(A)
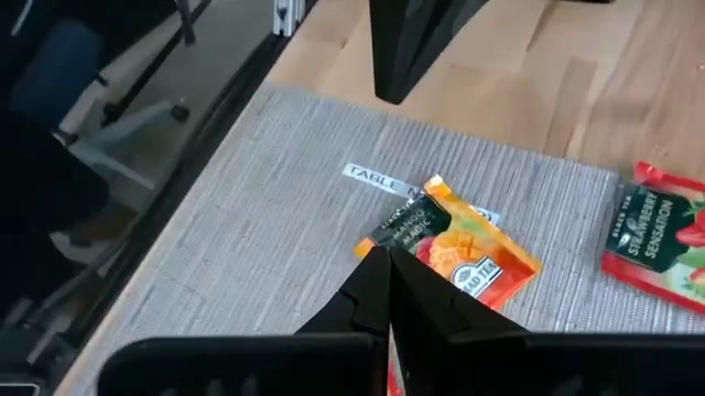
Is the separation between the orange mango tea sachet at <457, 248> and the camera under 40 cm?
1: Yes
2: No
1: Yes
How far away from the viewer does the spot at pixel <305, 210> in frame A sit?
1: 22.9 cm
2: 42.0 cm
1: 22.9 cm
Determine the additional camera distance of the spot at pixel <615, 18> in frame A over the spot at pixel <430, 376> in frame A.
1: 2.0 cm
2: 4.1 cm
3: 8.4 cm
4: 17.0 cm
4: 17.0 cm
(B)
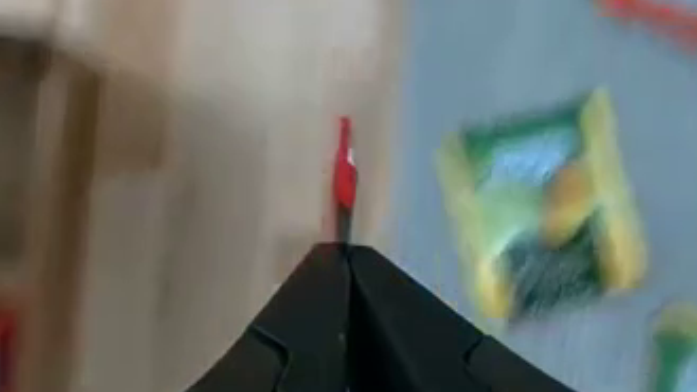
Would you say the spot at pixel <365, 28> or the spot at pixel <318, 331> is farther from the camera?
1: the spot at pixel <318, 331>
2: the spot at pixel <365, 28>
2: the spot at pixel <365, 28>
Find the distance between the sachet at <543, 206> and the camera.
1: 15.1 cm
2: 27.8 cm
2: 27.8 cm
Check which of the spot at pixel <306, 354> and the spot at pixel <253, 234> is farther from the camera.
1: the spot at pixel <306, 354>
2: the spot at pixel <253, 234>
2: the spot at pixel <253, 234>
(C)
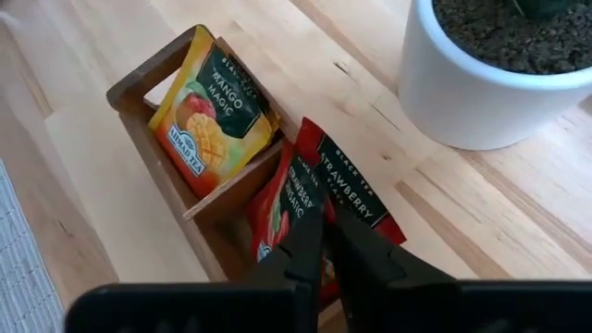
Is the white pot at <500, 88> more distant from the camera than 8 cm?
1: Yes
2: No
1: Yes
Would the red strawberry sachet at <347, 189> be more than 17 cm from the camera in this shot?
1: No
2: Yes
1: No
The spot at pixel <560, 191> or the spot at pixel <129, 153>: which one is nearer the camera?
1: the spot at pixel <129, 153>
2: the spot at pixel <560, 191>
2: the spot at pixel <560, 191>
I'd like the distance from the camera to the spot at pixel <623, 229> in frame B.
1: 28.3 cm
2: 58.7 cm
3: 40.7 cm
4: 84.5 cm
1: 28.3 cm
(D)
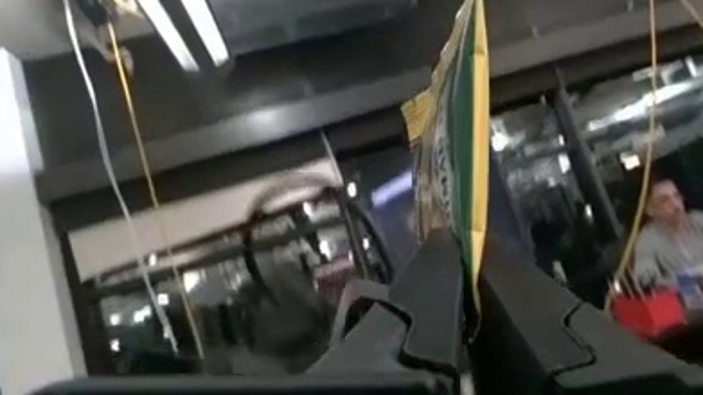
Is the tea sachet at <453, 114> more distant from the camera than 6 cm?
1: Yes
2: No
1: Yes
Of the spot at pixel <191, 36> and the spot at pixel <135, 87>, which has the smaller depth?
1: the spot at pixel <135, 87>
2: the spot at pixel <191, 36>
2: the spot at pixel <191, 36>
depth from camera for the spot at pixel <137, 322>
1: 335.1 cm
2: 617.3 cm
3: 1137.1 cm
1: 335.1 cm
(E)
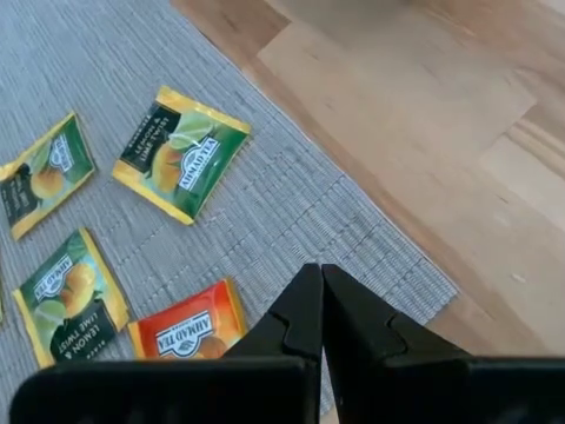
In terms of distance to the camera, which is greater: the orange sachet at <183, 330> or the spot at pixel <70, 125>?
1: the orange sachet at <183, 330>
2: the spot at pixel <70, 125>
2: the spot at pixel <70, 125>
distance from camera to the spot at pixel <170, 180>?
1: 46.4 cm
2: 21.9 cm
2: 21.9 cm
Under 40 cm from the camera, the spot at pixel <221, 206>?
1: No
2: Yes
2: Yes
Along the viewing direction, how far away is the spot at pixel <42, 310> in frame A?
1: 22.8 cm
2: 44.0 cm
1: 22.8 cm
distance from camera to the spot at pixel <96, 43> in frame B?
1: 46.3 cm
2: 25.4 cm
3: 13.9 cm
2: 25.4 cm
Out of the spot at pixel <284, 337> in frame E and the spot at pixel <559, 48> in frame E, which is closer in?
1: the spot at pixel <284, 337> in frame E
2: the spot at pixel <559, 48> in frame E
1: the spot at pixel <284, 337> in frame E
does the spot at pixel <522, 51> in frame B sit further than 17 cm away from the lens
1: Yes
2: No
1: Yes
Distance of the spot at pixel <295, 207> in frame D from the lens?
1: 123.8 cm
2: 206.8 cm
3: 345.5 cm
3: 345.5 cm
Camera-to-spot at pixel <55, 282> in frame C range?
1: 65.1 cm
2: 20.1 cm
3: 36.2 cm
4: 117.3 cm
2: 20.1 cm
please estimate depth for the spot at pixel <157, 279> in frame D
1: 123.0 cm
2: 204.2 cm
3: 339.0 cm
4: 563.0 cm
3: 339.0 cm
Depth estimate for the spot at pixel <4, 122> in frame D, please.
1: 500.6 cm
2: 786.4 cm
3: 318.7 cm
3: 318.7 cm
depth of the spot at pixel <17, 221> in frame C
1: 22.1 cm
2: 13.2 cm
1: 22.1 cm
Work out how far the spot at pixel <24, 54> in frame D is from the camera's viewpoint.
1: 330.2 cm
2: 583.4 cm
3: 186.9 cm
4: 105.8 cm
1: 330.2 cm
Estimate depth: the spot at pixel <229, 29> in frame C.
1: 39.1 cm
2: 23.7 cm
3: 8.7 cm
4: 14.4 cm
2: 23.7 cm
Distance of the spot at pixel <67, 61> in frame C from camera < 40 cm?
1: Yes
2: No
1: Yes
